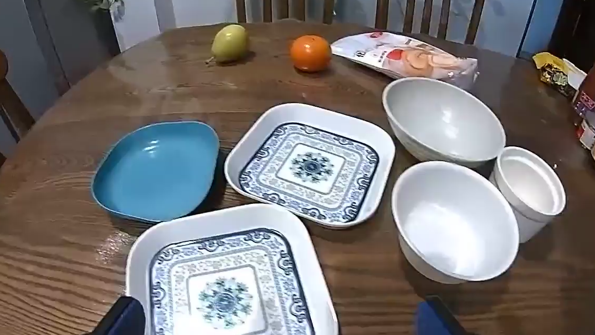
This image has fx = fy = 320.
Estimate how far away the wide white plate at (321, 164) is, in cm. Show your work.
Real size ≈ 15.0 cm
Edges: (244, 135), (383, 188)
Size in pixels = sqrt((383 - 244)^2 + (188 - 135)^2) = 149 px
Distance = focal length * real size / size in pixels = 320 * 15.0 / 149 = 32.2 cm
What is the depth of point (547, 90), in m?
0.483
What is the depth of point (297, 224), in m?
0.259
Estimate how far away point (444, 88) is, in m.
0.334
